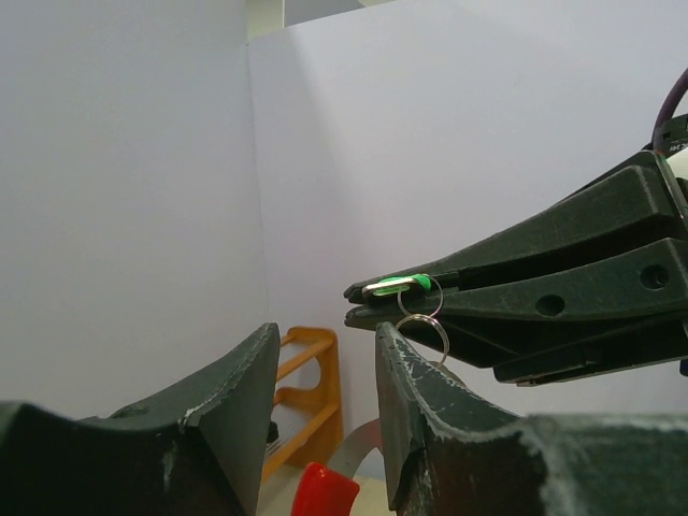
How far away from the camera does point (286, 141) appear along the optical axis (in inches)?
34.78

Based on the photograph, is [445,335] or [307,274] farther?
[307,274]

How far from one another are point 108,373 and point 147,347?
0.073 m

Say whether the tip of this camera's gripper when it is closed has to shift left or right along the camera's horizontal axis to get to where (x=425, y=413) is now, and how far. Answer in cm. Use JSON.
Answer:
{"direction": "right", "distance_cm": 2.1}

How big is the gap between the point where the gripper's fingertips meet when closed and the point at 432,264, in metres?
0.056

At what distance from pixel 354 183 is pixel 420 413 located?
0.779 metres

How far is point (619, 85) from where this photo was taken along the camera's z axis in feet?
2.089

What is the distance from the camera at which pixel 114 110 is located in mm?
612

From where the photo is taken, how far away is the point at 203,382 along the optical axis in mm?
90

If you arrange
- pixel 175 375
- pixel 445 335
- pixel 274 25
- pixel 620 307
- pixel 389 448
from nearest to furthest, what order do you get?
pixel 389 448 < pixel 620 307 < pixel 445 335 < pixel 175 375 < pixel 274 25

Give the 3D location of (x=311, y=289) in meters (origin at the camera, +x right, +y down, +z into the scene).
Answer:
(-0.082, 0.060, 0.898)

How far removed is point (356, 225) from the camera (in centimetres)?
83.7

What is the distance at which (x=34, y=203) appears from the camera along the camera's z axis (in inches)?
20.27

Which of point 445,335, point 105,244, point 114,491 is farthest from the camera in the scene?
point 105,244

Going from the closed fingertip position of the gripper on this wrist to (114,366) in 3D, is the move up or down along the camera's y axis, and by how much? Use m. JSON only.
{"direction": "down", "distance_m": 0.129}

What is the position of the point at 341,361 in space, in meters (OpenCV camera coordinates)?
(-0.017, 0.213, 0.893)

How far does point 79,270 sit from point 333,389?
48.6 centimetres

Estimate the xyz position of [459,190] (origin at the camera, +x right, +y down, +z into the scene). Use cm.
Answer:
(19.6, -12.6, 74.5)

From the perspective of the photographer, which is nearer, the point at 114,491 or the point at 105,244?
the point at 114,491

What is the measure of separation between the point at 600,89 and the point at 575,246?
0.637 meters

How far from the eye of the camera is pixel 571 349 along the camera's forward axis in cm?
17.0

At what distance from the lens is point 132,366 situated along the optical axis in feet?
2.086

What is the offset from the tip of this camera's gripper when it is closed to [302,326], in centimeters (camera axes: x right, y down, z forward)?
(-8.5, 10.4, 68.8)

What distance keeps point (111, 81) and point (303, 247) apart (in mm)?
449

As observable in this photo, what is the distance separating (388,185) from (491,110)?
0.222 metres

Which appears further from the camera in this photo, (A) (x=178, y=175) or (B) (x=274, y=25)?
(B) (x=274, y=25)

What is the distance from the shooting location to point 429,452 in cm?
5.5
